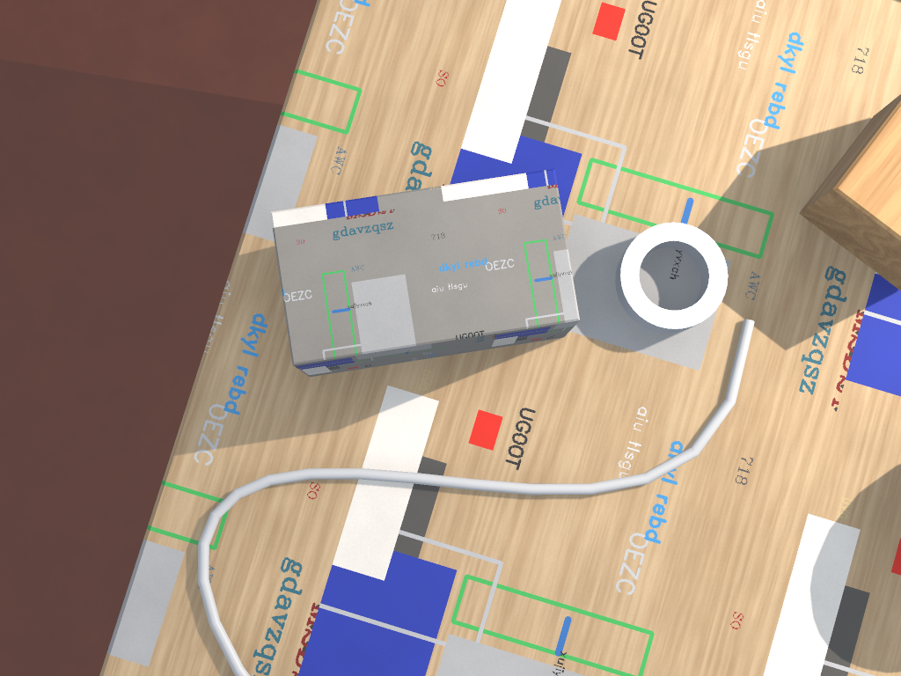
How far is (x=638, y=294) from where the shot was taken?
634 millimetres

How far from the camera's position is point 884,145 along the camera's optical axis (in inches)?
23.60

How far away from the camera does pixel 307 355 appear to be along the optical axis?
571 millimetres

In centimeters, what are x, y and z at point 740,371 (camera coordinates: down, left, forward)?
(1.5, -13.5, 64.5)

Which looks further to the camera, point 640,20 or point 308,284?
point 640,20

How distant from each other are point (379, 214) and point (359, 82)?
0.111 m

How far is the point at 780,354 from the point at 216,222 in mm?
1041

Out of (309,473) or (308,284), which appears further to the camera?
(309,473)

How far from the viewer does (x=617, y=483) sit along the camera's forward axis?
25.17 inches

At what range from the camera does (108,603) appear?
1.551m

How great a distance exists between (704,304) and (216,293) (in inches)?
40.37

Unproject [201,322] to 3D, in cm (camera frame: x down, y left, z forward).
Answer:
(-1.8, 28.4, 158.1)

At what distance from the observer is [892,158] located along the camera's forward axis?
59.9cm

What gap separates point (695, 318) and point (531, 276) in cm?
9.9

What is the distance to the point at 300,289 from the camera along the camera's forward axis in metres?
0.574

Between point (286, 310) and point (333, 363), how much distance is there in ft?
0.121

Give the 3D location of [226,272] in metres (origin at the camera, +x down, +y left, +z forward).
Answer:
(-0.075, 0.256, 1.586)

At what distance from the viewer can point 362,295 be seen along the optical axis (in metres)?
0.574

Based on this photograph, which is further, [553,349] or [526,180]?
[553,349]

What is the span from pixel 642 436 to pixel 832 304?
0.109 m

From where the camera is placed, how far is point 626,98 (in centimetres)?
66.1
